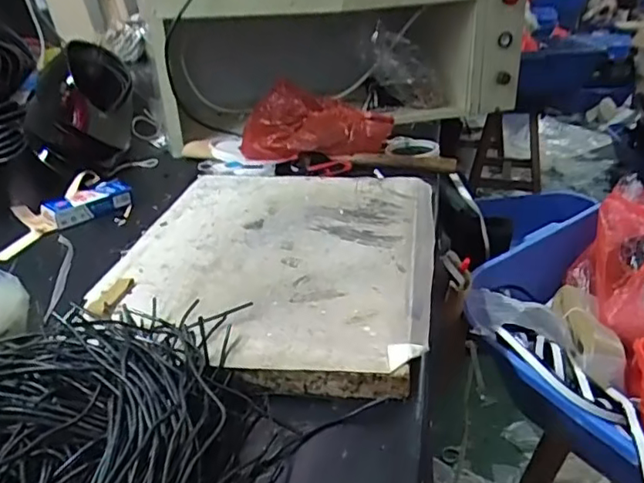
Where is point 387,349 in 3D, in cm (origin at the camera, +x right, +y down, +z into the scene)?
(5.0, 8.3, 43.9)

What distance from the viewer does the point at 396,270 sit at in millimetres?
550

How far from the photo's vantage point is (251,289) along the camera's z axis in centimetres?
54.5

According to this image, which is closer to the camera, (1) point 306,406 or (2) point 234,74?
(1) point 306,406

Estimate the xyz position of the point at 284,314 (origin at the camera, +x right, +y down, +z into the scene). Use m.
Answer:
(-0.032, 0.062, 0.499)

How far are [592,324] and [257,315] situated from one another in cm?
46.1

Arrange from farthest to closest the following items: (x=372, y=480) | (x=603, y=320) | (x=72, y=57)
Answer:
(x=72, y=57) > (x=603, y=320) > (x=372, y=480)

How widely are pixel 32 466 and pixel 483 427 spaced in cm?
112.0

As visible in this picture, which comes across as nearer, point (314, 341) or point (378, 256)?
point (314, 341)

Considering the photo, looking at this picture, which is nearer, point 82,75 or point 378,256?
point 378,256

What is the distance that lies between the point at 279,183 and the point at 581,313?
432 millimetres

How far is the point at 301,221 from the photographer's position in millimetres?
665

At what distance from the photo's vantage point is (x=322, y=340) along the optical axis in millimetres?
463

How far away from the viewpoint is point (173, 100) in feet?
3.16

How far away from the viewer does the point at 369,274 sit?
0.55m

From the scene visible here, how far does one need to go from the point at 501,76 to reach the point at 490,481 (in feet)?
2.65

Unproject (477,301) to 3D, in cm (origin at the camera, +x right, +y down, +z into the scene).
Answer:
(18.6, 7.2, 68.3)

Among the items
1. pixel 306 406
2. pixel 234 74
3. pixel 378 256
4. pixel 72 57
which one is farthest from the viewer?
pixel 234 74

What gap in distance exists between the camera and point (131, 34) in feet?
4.35

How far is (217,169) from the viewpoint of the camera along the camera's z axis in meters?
0.88

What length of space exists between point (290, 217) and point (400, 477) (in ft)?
1.20

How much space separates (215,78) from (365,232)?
0.71 metres

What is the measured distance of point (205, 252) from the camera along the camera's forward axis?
0.61 metres
